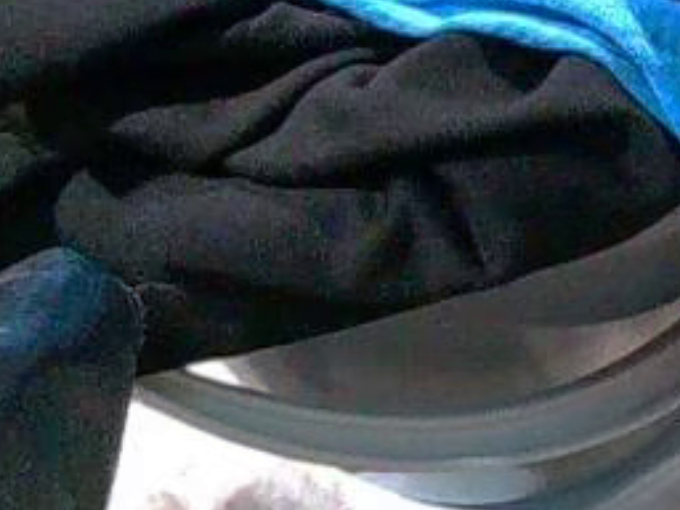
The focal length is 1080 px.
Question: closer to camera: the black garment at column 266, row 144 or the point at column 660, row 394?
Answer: The black garment at column 266, row 144.

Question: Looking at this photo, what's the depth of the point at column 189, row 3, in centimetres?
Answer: 19.6 cm.

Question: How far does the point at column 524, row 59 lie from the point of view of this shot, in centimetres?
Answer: 18.7 cm.

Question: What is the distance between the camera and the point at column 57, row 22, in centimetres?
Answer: 19.2 cm.

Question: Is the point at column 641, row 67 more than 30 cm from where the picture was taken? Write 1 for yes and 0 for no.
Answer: 0

